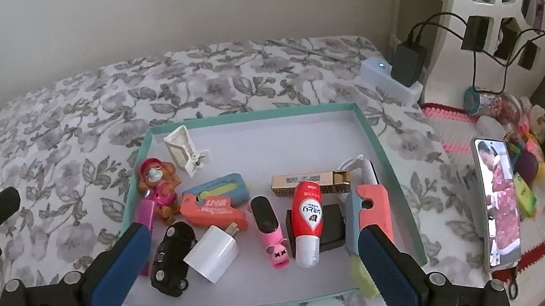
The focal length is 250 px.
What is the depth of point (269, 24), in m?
0.54
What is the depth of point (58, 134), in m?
0.39
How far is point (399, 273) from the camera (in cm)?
6.7
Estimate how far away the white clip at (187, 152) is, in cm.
29.3
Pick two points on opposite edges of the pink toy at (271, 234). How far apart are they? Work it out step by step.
True size ~ 6.7 cm
Edge pixels: (256, 196), (285, 267)
Size in pixels = sqrt((285 - 256)**2 + (267 - 196)**2) = 77 px
